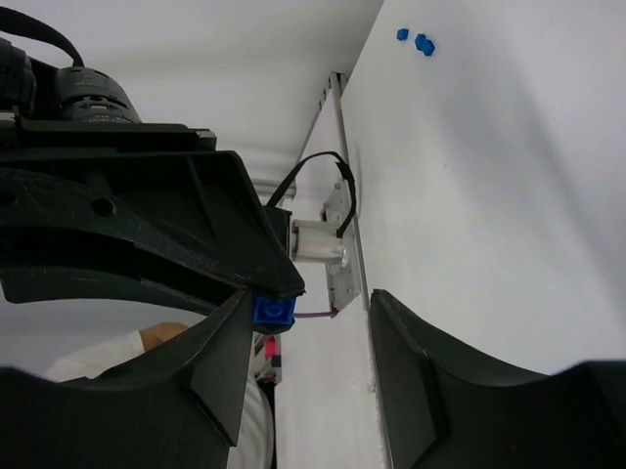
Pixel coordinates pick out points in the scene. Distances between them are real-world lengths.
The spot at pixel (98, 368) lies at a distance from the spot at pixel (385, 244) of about 93 centimetres.
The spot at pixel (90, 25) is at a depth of 62 centimetres.
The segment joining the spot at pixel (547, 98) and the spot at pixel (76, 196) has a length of 29 centimetres.
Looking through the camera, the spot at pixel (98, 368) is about 102 centimetres away.
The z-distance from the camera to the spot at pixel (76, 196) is 14 centimetres.
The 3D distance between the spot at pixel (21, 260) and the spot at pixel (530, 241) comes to 29 centimetres.
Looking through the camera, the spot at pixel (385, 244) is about 48 centimetres away.
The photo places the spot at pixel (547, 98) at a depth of 26 centimetres.
